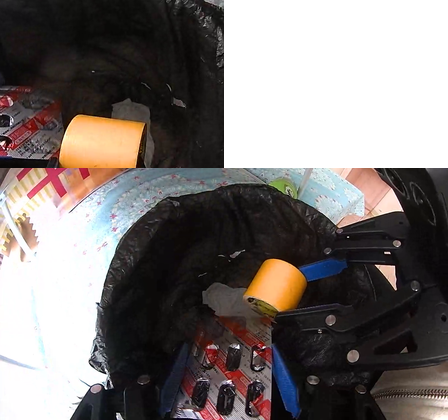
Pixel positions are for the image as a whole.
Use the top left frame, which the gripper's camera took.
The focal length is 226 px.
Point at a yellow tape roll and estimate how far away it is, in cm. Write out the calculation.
Position in the image: (100, 157)
Edges: (60, 149), (137, 163)
Apparent size = √((137 − 60)² + (163 − 149)²) = 78 px
True size ≈ 3.9 cm
Distance = focal length × true size / apparent size = 226 × 3.9 / 78 = 11.3 cm
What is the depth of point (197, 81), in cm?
10.5
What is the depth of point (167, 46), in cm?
11.6
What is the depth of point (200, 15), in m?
0.09
